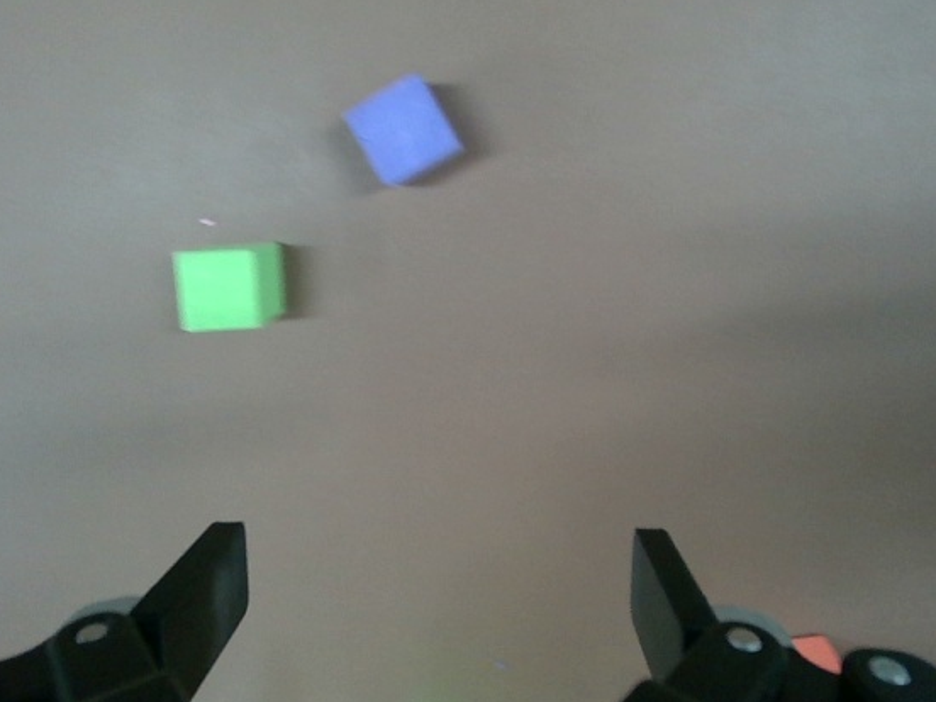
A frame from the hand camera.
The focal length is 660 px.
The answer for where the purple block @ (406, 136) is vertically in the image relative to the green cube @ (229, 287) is up.
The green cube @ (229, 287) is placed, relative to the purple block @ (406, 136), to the left in this shot.
